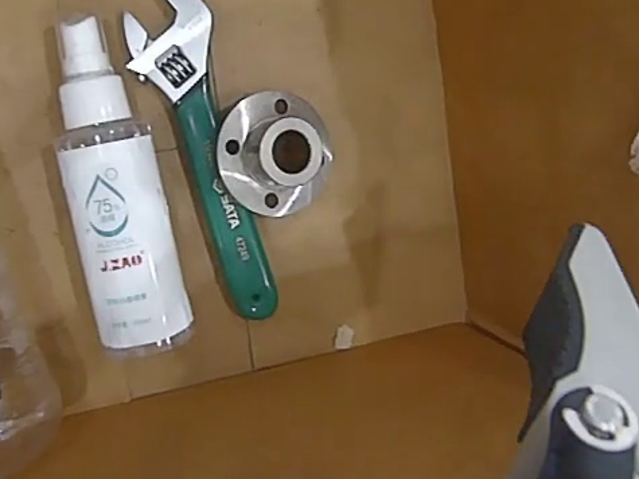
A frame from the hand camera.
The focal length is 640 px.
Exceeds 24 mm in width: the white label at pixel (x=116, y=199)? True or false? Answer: true
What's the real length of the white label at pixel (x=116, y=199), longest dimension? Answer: 84 mm
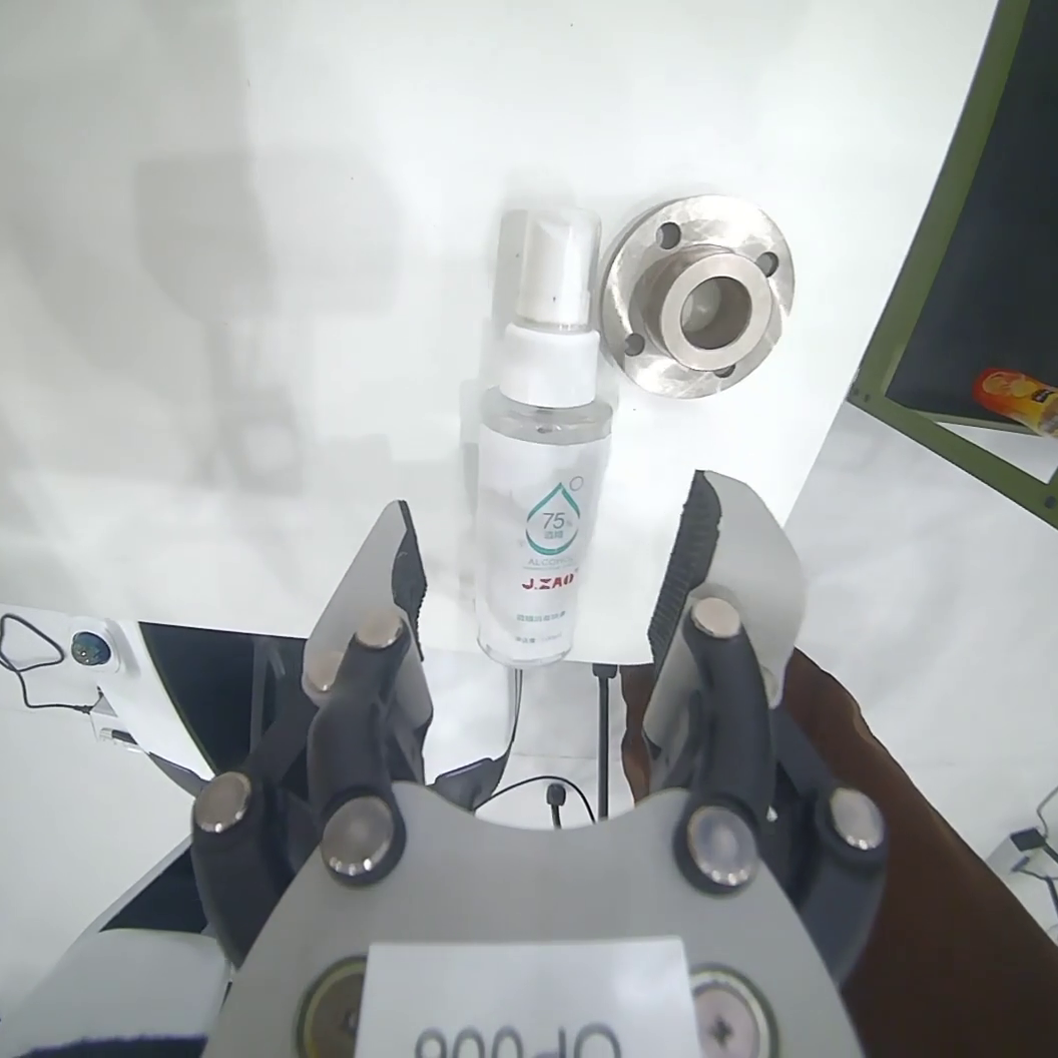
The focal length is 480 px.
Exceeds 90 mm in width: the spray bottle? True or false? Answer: false
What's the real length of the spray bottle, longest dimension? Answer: 139 mm
